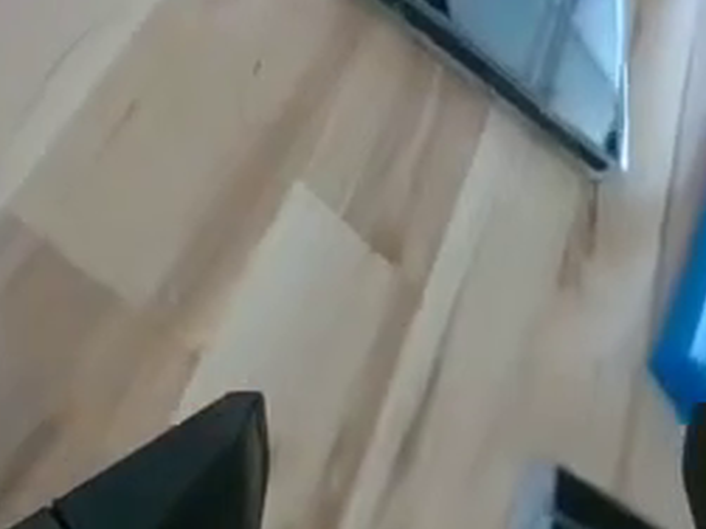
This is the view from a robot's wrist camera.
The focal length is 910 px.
Euclidean distance the surface at [583, 40] to the surface at [620, 462]: 14.0 cm
point-to-point distance the surface at [459, 192]–the surface at [592, 398]: 7.5 cm
the surface at [620, 462] distance from viewpoint: 26.6 cm
distant one of the surface at [209, 9], the surface at [459, 192]: The surface at [459, 192]
farthest of the surface at [592, 398] and the surface at [583, 40]: The surface at [583, 40]
the surface at [302, 308] depth: 19.4 cm
the surface at [535, 451] distance from lens: 23.9 cm
